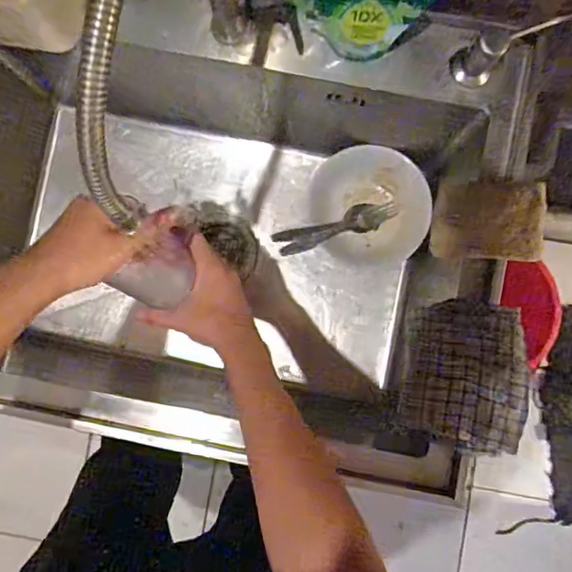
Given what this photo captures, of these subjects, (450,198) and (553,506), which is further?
(553,506)

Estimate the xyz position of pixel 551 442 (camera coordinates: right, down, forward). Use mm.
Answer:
(622, 366, 1261)

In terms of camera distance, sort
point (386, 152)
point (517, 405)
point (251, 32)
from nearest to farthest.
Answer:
point (517, 405)
point (251, 32)
point (386, 152)

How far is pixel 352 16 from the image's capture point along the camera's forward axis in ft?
1.588

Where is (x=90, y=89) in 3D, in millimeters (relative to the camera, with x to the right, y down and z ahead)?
(-105, -105, 288)

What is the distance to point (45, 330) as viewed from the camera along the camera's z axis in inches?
28.53

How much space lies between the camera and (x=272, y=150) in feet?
2.418

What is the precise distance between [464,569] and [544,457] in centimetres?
33.8

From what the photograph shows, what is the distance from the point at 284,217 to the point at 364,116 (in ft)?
0.566

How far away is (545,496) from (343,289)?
897 mm

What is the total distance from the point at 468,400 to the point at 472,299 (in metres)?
0.095

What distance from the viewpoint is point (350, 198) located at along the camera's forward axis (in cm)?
72.3

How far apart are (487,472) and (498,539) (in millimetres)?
152

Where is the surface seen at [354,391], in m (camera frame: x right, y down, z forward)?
(0.101, 0.156, 0.795)

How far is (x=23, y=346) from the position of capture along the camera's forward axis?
717 millimetres

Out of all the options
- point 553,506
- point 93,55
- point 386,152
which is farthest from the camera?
point 553,506

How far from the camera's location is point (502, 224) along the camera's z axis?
0.512 metres

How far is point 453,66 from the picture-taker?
54.1cm

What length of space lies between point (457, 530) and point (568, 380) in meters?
0.435

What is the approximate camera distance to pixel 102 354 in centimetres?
74.4

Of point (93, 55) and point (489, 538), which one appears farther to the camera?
point (489, 538)

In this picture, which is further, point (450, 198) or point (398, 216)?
point (398, 216)

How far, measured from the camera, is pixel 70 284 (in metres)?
0.414
